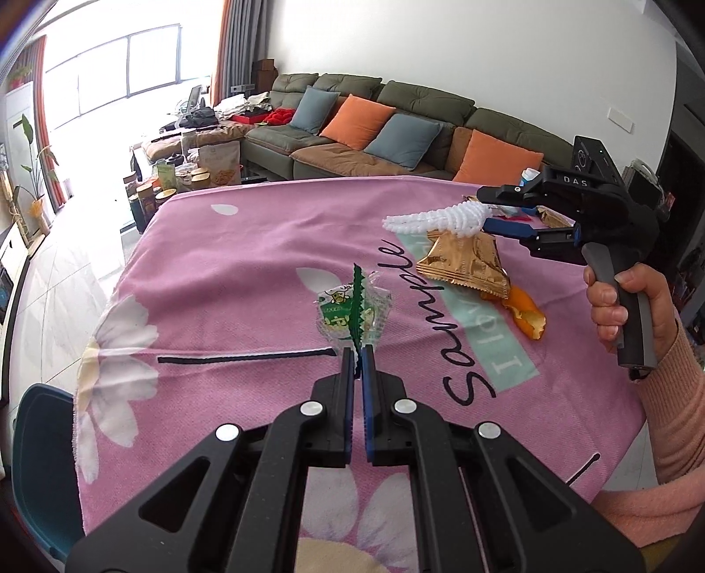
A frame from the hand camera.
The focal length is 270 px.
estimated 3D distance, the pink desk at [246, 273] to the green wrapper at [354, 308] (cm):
10
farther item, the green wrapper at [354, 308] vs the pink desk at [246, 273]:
pink desk
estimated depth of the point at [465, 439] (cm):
7
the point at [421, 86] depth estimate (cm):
147
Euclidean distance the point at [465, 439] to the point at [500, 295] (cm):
17
